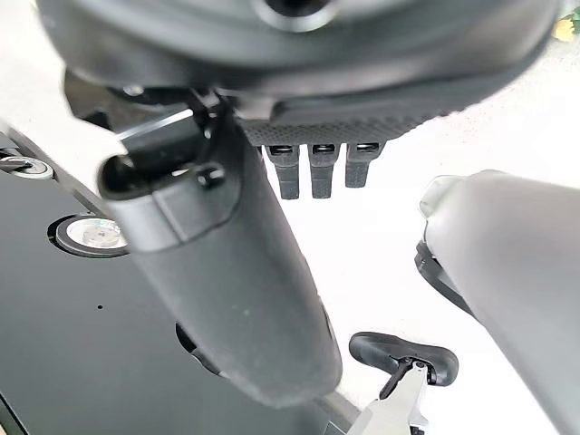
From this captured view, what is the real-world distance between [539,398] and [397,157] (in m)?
0.416

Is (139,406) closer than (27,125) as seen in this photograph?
Yes

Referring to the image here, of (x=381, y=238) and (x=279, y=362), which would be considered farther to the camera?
(x=381, y=238)

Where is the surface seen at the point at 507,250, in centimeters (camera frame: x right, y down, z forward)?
(9.5, 1.1, 11.8)

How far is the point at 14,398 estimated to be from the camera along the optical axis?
0.350 m

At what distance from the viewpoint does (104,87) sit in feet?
0.163

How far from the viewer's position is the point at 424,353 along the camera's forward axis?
1.555 ft

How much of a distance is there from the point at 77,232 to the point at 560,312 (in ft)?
2.765

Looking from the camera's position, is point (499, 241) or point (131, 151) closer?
point (131, 151)

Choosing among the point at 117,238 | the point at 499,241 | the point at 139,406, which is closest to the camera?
the point at 499,241

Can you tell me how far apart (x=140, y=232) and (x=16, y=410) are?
49.4 centimetres

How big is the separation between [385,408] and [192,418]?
0.286 m

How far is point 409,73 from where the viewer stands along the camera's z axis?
1.83 inches

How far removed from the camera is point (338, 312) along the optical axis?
54.1 centimetres

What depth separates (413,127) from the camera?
81mm

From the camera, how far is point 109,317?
0.510 metres

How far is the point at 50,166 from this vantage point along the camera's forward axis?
86.6cm

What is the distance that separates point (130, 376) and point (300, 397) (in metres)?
0.483

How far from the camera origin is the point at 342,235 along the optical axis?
51.6 cm

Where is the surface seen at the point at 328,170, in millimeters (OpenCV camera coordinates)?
(25, -33, 168)

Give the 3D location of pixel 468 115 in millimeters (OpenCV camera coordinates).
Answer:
(271, -162, 409)

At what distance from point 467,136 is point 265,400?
475mm

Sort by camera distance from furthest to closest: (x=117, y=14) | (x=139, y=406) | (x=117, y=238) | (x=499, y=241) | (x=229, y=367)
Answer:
1. (x=117, y=238)
2. (x=139, y=406)
3. (x=499, y=241)
4. (x=229, y=367)
5. (x=117, y=14)
